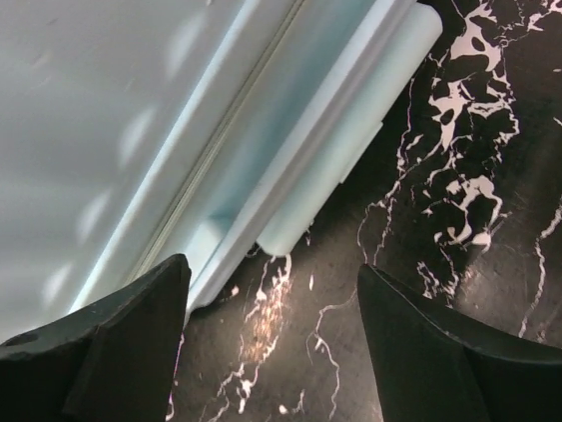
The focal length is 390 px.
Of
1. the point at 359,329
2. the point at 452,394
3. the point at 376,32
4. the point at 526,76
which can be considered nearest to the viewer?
the point at 452,394

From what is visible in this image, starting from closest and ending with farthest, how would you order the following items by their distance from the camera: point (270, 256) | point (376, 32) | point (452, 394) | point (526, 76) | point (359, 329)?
point (452, 394), point (376, 32), point (526, 76), point (359, 329), point (270, 256)

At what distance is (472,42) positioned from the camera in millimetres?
228

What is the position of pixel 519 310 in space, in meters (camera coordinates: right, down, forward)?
(0.135, 0.056, 0.220)

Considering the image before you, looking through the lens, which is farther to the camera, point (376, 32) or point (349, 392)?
point (349, 392)

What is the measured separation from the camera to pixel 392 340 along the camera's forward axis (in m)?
0.104

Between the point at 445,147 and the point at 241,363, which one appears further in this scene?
the point at 241,363

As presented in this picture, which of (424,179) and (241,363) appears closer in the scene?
(424,179)

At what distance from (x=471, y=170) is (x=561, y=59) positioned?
72 millimetres

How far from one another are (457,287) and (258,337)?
0.139m

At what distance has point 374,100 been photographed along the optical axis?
218 millimetres

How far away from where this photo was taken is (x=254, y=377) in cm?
28.3

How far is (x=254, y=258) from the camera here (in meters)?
0.282

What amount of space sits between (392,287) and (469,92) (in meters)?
0.166

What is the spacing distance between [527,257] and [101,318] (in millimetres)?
222

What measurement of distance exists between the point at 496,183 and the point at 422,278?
69mm

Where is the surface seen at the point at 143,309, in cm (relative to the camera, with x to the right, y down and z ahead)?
(-3.6, 2.6, 10.2)

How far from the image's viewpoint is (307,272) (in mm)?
267

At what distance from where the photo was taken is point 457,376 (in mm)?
67

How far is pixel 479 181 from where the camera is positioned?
0.228 meters

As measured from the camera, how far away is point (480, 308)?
228 mm

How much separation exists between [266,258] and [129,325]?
0.189m

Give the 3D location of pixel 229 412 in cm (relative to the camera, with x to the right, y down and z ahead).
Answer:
(-4.0, 15.3, 29.1)
